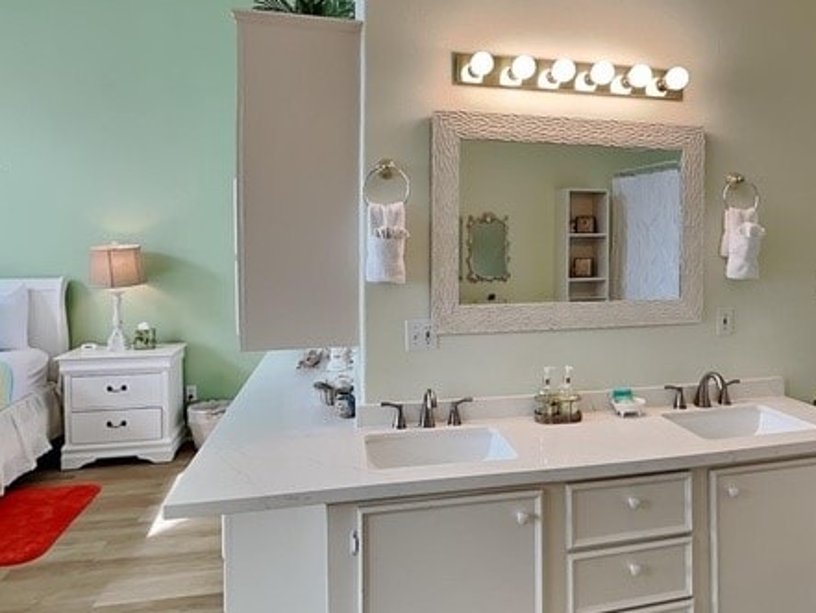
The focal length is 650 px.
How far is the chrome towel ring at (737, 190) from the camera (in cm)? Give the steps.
Edges: (721, 192), (759, 192)
True size ≈ 14.2 cm
Size in the image = 759 - 721 = 38 px
Depth = focal length · true size / size in the image = 650 · 14.2 / 38 = 242.9 cm
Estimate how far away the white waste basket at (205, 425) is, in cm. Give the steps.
Edges: (228, 400), (195, 447)
True size ≈ 39.9 cm
Size in the image = √((228 - 195)² + (447 - 400)²) = 57 px
Depth = focal length · true size / size in the image = 650 · 39.9 / 57 = 455.0 cm
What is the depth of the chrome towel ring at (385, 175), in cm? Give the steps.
Edges: (361, 183), (410, 183)
True size ≈ 15.6 cm
Size in the image = 410 - 361 = 49 px
Depth = focal length · true size / size in the image = 650 · 15.6 / 49 = 206.9 cm
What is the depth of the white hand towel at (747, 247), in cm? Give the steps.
Edges: (748, 221), (740, 280)
True size ≈ 21.8 cm
Size in the image = √((748 - 740)² + (280 - 221)²) = 60 px
Depth = focal length · true size / size in the image = 650 · 21.8 / 60 = 236.2 cm
